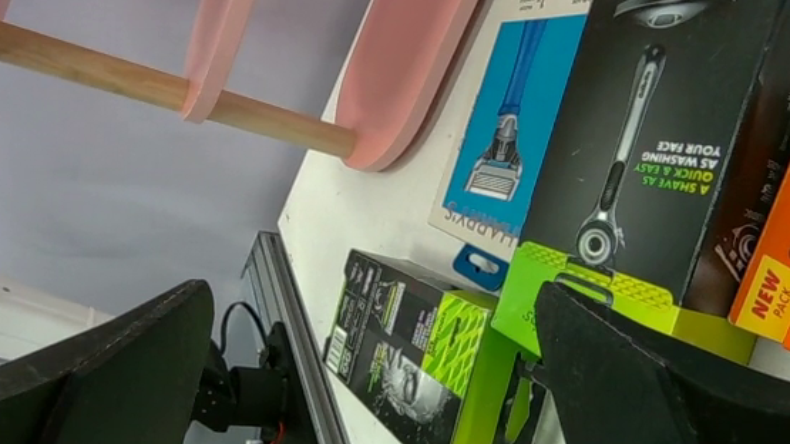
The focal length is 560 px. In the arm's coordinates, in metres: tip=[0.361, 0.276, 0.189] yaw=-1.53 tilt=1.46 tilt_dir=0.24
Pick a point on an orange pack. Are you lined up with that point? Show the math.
Orange pack: at (783, 302)
Where the gripper would land if lowered straight down: (665, 344)
Gap right in the image: about 0.031 m
Gap up in the image: about 0.014 m
Image right, in the arm's axes = (cos(yaw), sin(yaw)) = (cos(-1.53), sin(-1.53)) = (0.041, -0.999)
Image up, in the arm's axes = (-sin(yaw), cos(yaw)) = (0.999, 0.041)
Move = gap right * image right + gap up * image up = 0.031 * (0.041, -0.999) + 0.014 * (0.999, 0.041) = (0.015, -0.030) m
Goal = tip + move = (0.361, 0.276) + (0.015, -0.030) = (0.376, 0.246) m
Length of the move = sqrt(0.015^2 + (-0.030)^2) = 0.034 m
Lined up (within 0.02 m)? 0.034 >= 0.02, so no
